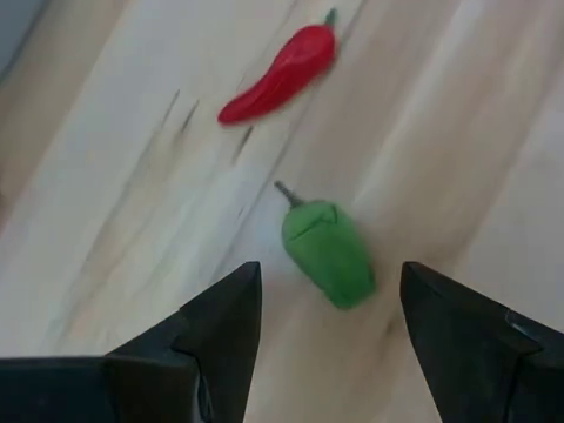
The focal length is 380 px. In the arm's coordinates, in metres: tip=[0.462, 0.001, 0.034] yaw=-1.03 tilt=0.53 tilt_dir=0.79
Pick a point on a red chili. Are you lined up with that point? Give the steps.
Red chili: at (304, 59)
Spot straight below the gripper: (334, 281)
Gap right in the image ≈ -0.009 m
Gap up in the image ≈ 0.081 m
Image right, in the arm's axes = (cos(yaw), sin(yaw)) = (cos(-1.03), sin(-1.03)) = (0.515, -0.857)
Image up, in the arm's axes = (-sin(yaw), cos(yaw)) = (0.857, 0.515)
Move = gap right × image right + gap up × image up = -0.009 × (0.515, -0.857) + 0.081 × (0.857, 0.515) = (0.065, 0.049) m
New position = tip + move = (0.462, 0.001) + (0.065, 0.049) = (0.527, 0.050) m
Length of the move = √(0.065² + 0.049²) = 0.081 m
Lined up (within 0.02 m)? 0.081 ≥ 0.02, so no
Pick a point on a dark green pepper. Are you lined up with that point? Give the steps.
Dark green pepper: at (324, 247)
Spot straight below the gripper: (334, 281)
Gap right in the image ≈ -0.003 m
Gap up in the image ≈ 0.010 m
Image right, in the arm's axes = (cos(yaw), sin(yaw)) = (cos(-1.03), sin(-1.03)) = (0.515, -0.857)
Image up, in the arm's axes = (-sin(yaw), cos(yaw)) = (0.857, 0.515)
Move = gap right × image right + gap up × image up = -0.003 × (0.515, -0.857) + 0.010 × (0.857, 0.515) = (0.007, 0.008) m
New position = tip + move = (0.462, 0.001) + (0.007, 0.008) = (0.469, 0.009) m
Length of the move = √(0.007² + 0.008²) = 0.011 m
Lined up (within 0.02 m)? 0.011 < 0.02, so yes
